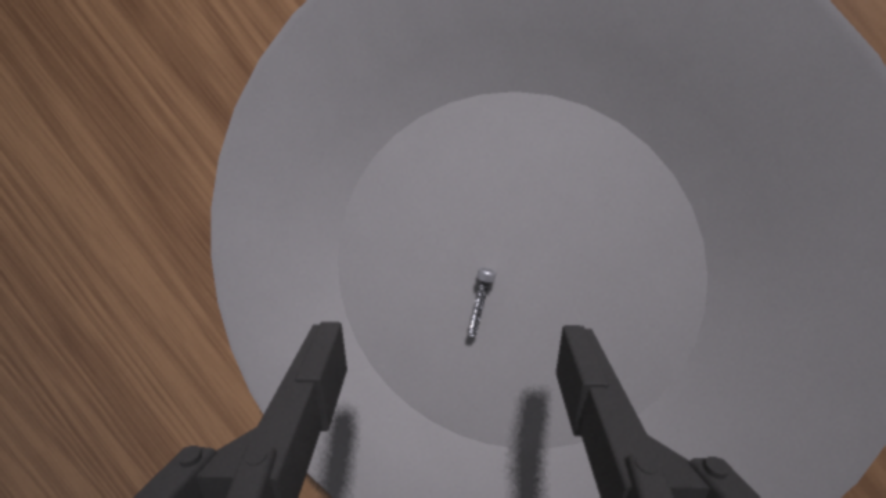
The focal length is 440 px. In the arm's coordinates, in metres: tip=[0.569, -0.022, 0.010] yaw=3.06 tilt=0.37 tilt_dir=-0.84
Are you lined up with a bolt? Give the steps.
Bolt: pixel (481, 298)
Where the gripper would land: (476, 310)
Gap right in the image ≈ 0.002 m
Gap up in the image ≈ 0.006 m
Image right, in the arm's axes = (cos(yaw), sin(yaw)) = (cos(3.06), sin(3.06)) = (-0.997, 0.082)
Image up, in the arm's axes = (-sin(yaw), cos(yaw)) = (-0.082, -0.997)
Move = gap right * image right + gap up * image up = 0.002 * (-0.997, 0.082) + 0.006 * (-0.082, -0.997) = (-0.002, -0.006) m
Goal = tip + move = (0.569, -0.022) + (-0.002, -0.006) = (0.567, -0.028) m
Distance to move = sqrt((-0.002)^2 + (-0.006)^2) = 0.006 m
Lined up (within 0.02 m)? 0.006 < 0.02, so yes
